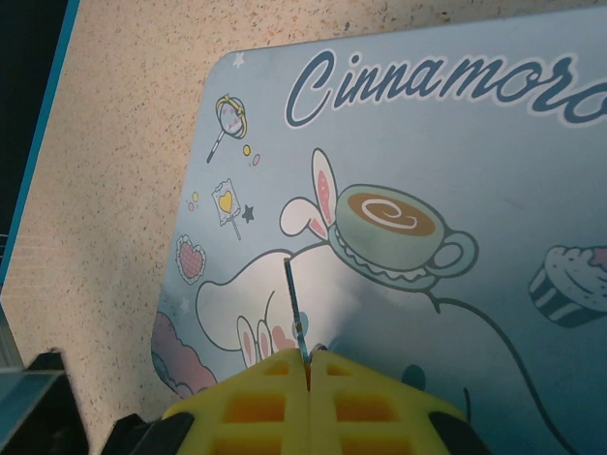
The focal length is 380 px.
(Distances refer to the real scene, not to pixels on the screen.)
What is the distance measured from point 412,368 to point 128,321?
28.8 centimetres

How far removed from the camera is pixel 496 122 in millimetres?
77

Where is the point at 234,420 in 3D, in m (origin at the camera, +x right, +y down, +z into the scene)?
(-0.013, 0.036, 0.069)

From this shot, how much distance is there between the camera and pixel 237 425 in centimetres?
6.0

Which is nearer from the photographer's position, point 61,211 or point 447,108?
point 447,108

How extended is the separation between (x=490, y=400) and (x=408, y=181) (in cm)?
4.9

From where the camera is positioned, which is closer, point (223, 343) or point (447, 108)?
point (447, 108)

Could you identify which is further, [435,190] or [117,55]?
[117,55]

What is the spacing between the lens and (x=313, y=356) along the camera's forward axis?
8.6cm

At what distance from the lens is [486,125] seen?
78mm

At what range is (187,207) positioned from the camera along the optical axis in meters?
0.147

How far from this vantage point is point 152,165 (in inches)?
12.34

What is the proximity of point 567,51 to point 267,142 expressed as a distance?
0.261 feet

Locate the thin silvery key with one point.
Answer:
(293, 299)

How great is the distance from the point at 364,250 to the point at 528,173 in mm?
39

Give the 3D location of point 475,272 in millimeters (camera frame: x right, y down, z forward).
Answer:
(35, 9, 77)

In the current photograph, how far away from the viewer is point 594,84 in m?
0.067

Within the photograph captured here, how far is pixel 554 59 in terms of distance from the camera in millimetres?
72
